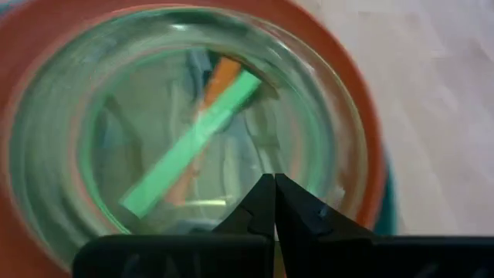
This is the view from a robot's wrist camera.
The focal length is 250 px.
Query: What's the z-distance of the bright green strip at (141, 198) from the camera, in cm?
Result: 12.6 centimetres.
Query: Guess the length of the bright green strip at (141, 198). Measure in cm.
Result: 10.1 centimetres or so.
Query: Width across the bright green strip at (141, 198), please. Measure in cm.
Result: Close to 1.3 centimetres.
